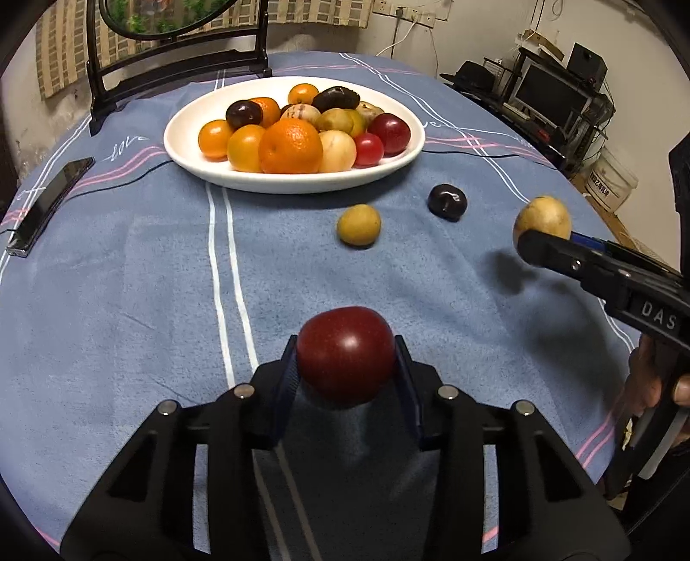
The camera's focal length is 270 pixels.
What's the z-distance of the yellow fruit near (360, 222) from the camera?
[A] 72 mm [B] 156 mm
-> [B] 156 mm
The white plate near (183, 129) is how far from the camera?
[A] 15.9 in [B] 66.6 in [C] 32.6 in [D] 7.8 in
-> [D] 7.8 in
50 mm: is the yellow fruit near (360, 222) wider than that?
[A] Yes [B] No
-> [B] No
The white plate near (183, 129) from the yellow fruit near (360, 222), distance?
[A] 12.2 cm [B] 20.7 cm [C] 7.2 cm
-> [B] 20.7 cm
